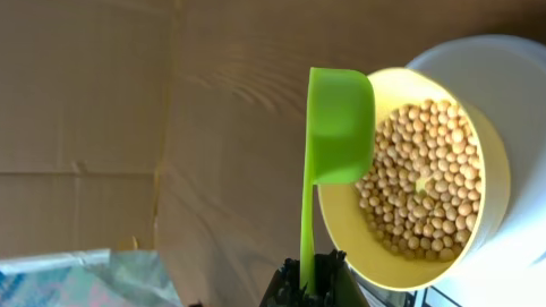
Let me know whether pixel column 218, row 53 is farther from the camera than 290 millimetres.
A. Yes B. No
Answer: A
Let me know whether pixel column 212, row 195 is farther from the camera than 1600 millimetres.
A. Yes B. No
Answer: B
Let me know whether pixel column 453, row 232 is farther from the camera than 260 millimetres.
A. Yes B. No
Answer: B
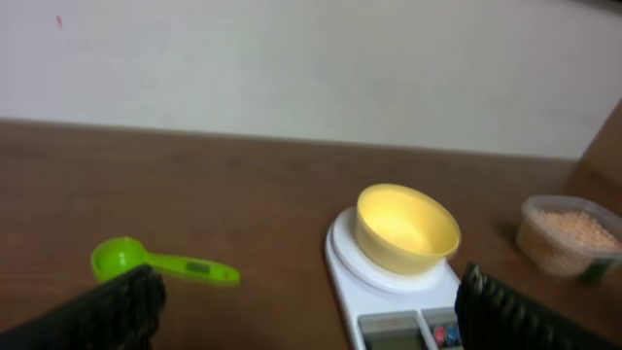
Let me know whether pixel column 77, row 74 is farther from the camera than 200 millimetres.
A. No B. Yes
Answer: B
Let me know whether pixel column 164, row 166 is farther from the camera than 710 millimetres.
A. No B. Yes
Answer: A
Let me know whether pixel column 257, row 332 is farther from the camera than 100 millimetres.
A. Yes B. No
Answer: A
